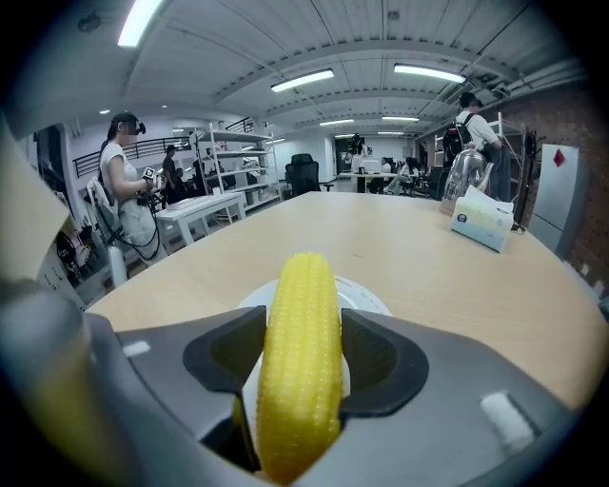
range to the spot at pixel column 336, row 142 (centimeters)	493
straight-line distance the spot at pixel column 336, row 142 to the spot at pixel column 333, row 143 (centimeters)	12
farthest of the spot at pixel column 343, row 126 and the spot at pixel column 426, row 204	spot at pixel column 343, row 126
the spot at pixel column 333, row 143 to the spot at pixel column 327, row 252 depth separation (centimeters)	477
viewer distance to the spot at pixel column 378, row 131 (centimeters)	433
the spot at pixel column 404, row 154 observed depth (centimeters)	439
